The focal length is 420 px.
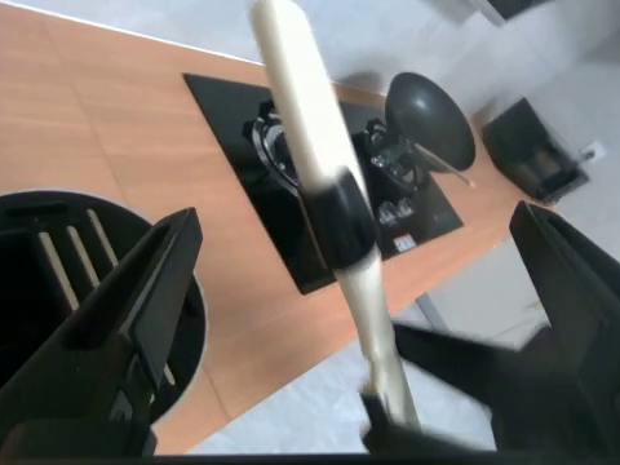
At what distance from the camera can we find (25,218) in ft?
0.699

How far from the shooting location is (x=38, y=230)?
215mm

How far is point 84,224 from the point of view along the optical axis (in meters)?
0.233

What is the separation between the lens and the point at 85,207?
0.779ft

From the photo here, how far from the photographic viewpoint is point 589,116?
4.860 ft

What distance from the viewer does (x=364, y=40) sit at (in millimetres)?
861

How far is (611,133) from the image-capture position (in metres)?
1.467

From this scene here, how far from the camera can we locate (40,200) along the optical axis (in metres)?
0.221

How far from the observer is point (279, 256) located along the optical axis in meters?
0.540
